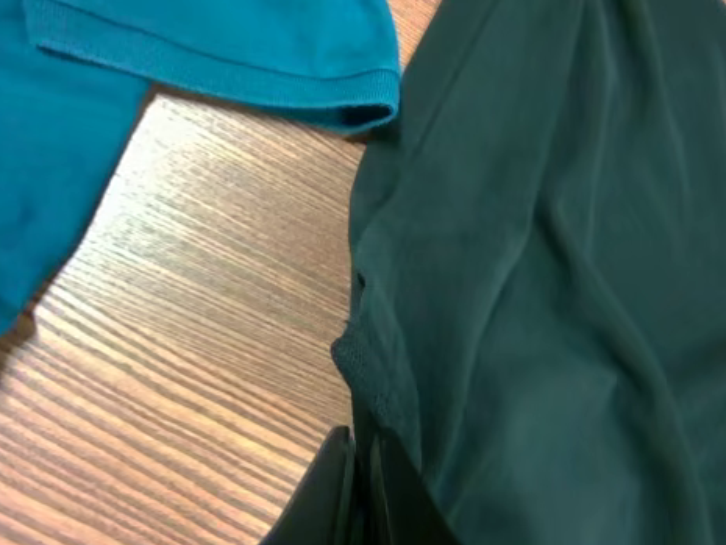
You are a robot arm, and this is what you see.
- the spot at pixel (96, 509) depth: 223 mm
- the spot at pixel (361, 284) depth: 258 mm
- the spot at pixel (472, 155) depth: 270 mm
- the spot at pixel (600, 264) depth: 289 mm
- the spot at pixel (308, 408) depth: 248 mm
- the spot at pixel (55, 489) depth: 219 mm
